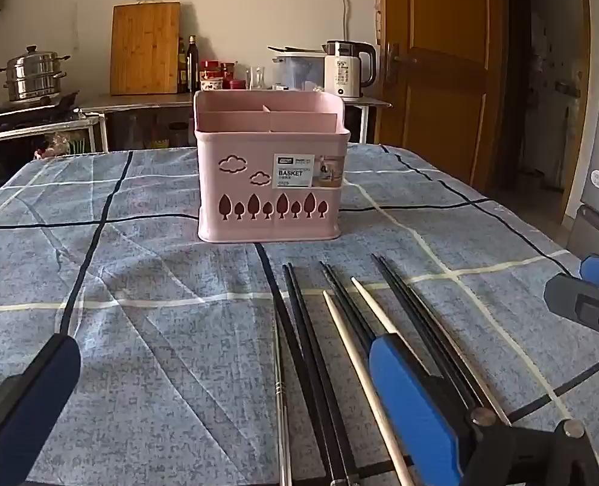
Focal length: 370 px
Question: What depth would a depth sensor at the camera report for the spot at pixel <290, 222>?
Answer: approximately 37.2 centimeters

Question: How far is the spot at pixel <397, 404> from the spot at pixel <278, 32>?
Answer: approximately 179.9 centimeters

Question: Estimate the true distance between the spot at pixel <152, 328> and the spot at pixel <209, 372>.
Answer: approximately 5.7 centimeters

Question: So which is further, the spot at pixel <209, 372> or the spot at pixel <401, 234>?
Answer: the spot at pixel <401, 234>

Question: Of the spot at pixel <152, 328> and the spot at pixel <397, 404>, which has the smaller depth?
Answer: the spot at pixel <397, 404>

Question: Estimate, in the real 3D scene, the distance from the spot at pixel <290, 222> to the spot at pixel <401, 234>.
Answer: approximately 12.2 centimeters

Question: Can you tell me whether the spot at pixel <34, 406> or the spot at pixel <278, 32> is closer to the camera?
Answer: the spot at pixel <34, 406>

